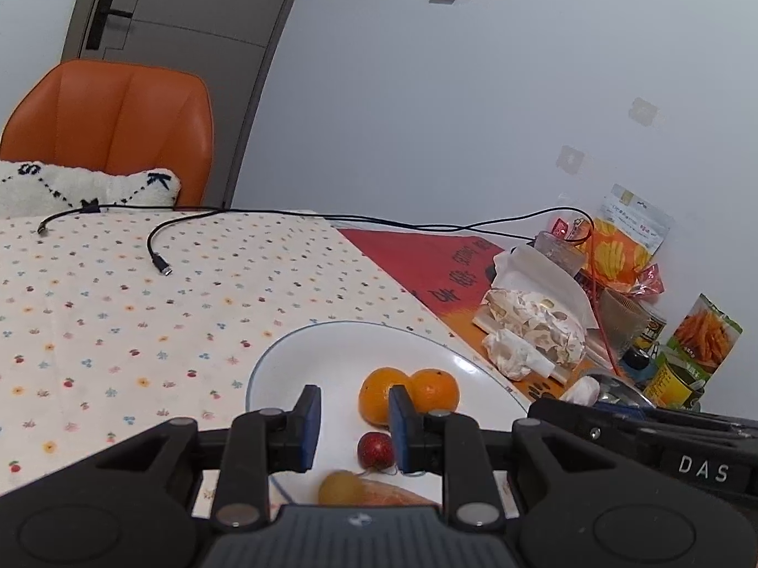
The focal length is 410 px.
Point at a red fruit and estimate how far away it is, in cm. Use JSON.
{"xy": [376, 445], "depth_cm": 23.1}
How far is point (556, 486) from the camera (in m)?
0.062
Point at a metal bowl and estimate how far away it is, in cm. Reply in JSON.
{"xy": [617, 391], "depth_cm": 37.6}
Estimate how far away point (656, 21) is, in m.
0.545
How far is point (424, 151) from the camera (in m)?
1.044
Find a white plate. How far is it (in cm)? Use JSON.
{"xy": [333, 356], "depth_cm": 29.7}
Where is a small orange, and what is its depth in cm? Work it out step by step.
Position in the image: (376, 388)
Opposite edges: (364, 418), (398, 370)
Span in the image = sqrt((398 - 364)^2 + (418 - 370)^2) = 59 px
True span: about 4.0 cm
Distance = focal length * true span / span in the image = 410 * 4.0 / 59 = 27.8 cm
